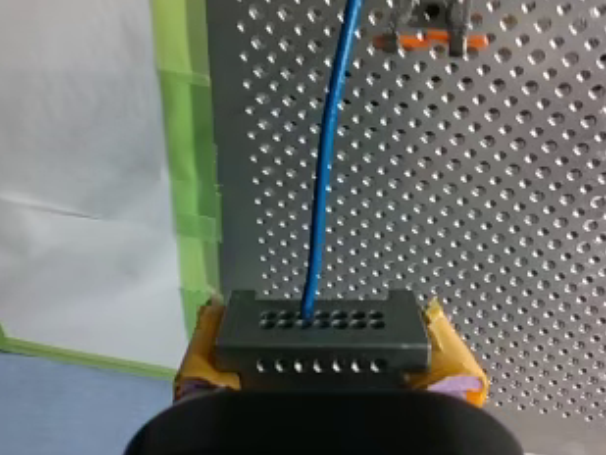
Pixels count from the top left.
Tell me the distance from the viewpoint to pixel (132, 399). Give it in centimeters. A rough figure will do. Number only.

72

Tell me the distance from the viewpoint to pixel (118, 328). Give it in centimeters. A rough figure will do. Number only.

63

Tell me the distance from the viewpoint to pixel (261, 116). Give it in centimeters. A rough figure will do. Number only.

44

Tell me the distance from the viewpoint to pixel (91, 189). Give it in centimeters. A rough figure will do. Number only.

53

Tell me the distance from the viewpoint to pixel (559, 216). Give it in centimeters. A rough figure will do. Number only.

43

